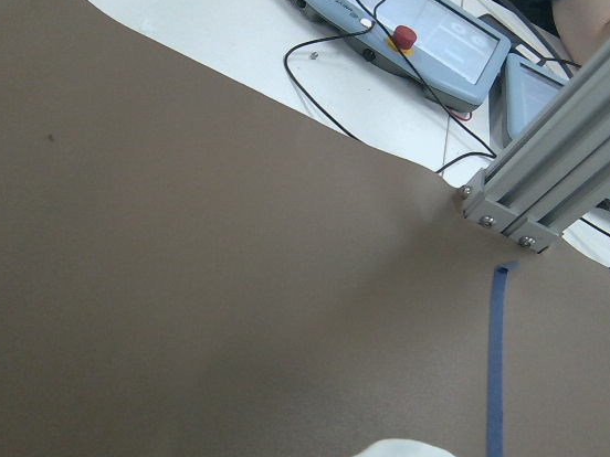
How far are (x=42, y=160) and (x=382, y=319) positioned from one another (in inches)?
7.63

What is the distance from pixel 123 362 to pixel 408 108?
0.494 metres

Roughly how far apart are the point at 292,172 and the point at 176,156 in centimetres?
7.1

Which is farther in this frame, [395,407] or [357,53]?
[357,53]

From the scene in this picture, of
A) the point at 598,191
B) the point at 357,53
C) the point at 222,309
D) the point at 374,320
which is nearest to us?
the point at 222,309

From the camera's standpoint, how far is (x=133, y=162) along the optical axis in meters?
0.280

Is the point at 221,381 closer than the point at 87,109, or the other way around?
the point at 221,381

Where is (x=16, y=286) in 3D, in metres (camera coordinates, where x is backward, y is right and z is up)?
(-0.217, -0.122, -0.024)

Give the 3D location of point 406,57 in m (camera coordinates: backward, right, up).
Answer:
(-0.622, 0.122, 0.206)

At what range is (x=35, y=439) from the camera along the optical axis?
18.6 centimetres

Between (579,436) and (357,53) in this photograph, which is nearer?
(579,436)

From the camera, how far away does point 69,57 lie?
31.1 centimetres

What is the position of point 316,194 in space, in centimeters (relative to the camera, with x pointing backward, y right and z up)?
(-31.7, 0.7, 2.1)

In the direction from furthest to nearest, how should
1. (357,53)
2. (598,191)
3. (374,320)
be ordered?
(357,53), (598,191), (374,320)

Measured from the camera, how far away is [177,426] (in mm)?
206

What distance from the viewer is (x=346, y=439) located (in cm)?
22.8

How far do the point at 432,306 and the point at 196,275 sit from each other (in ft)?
0.449

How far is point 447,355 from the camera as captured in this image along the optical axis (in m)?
0.279

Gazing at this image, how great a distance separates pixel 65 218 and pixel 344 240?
149 millimetres

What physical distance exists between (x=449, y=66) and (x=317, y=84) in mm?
189

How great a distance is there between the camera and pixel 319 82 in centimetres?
58.4

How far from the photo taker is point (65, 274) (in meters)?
0.228

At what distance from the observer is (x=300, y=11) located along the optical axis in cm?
65.8
